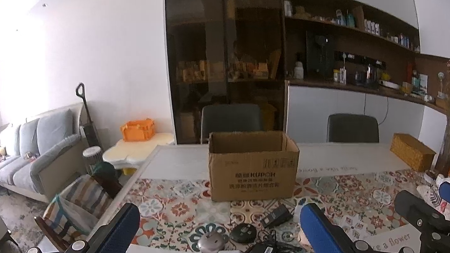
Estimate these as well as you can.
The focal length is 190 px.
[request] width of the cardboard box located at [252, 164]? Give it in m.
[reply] 0.226 m
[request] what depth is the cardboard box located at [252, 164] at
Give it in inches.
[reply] 18.5 in
